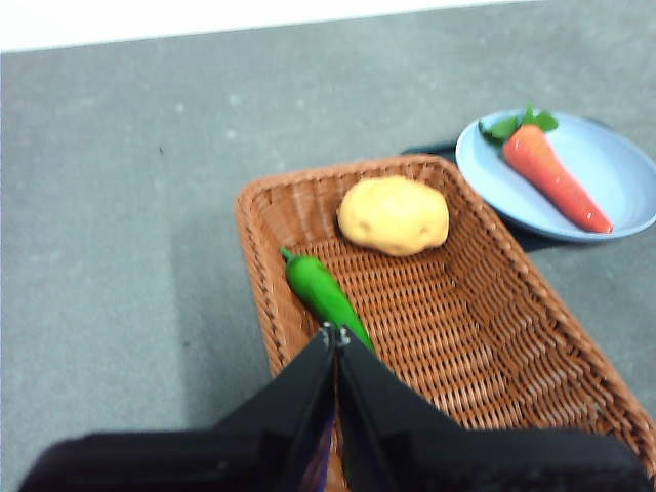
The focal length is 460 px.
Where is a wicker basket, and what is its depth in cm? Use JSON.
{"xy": [463, 317], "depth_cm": 36.6}
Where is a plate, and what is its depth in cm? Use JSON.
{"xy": [611, 168], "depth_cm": 49.9}
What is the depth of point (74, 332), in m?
0.355
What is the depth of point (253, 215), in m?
0.363
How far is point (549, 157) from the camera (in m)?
0.466
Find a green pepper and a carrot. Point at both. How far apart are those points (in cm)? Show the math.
Green pepper: pixel (315, 286), depth ≈ 34.1 cm
Carrot: pixel (529, 153), depth ≈ 47.4 cm
Offset across the image ≈ 24.5 cm
Depth offset = 47.4 − 34.1 = 13.3 cm
Straight-line distance = √(offset across the image² + depth offset²) = √(24.5² + 13.3²) = 27.9 cm
